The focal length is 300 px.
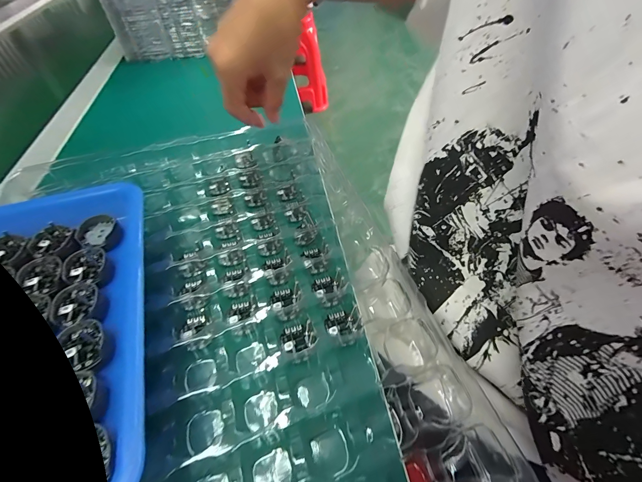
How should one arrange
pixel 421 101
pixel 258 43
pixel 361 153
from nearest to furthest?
pixel 258 43 < pixel 421 101 < pixel 361 153

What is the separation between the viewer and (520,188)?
20.2 centimetres

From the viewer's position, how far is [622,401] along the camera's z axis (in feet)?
0.524

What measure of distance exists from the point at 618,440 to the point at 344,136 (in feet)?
5.061

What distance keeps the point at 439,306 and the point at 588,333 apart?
100 millimetres

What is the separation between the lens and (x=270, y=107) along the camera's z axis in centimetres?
28.8

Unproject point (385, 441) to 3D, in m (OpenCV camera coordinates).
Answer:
(0.035, 0.111, 0.165)

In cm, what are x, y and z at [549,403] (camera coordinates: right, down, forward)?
(15.0, 10.7, 19.7)

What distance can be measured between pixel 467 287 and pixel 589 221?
120 millimetres

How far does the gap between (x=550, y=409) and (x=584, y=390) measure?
2.9cm

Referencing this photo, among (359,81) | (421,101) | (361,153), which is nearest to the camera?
(421,101)

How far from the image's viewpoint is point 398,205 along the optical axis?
28.4cm

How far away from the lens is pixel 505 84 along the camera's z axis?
7.28 inches

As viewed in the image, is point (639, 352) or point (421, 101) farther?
point (421, 101)

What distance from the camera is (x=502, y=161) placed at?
0.205 metres

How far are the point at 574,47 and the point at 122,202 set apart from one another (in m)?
0.285

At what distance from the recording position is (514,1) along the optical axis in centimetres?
16.5

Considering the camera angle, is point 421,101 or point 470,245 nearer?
point 470,245

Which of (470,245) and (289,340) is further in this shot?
(470,245)

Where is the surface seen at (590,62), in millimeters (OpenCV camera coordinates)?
(110, -73, 122)

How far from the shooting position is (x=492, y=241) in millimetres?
228

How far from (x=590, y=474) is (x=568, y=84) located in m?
0.215

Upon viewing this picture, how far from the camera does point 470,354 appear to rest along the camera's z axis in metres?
0.249
